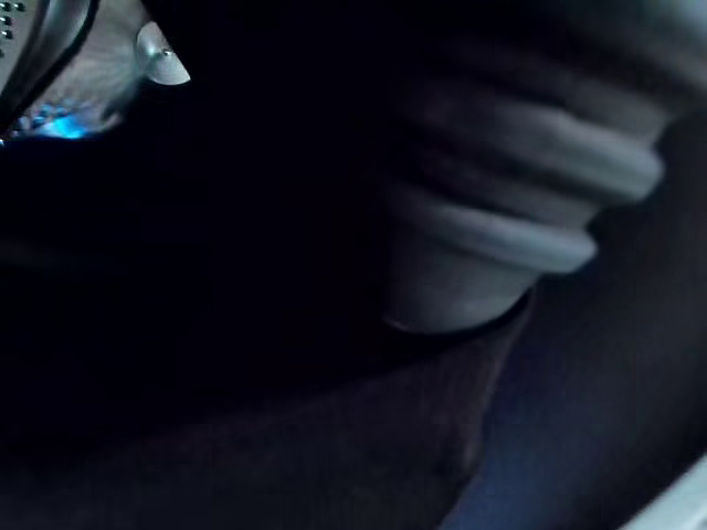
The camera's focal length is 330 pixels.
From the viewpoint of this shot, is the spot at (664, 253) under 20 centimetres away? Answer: Yes
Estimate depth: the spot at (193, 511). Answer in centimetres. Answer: About 4.8 centimetres from the camera.
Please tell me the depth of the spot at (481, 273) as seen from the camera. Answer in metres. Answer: 0.058 metres, roughly.
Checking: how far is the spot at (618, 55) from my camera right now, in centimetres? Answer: It's roughly 4.1 centimetres from the lens.
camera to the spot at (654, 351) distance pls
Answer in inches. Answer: Roughly 5.9 inches.
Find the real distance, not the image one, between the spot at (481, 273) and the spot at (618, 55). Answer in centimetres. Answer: Roughly 3.4 centimetres.
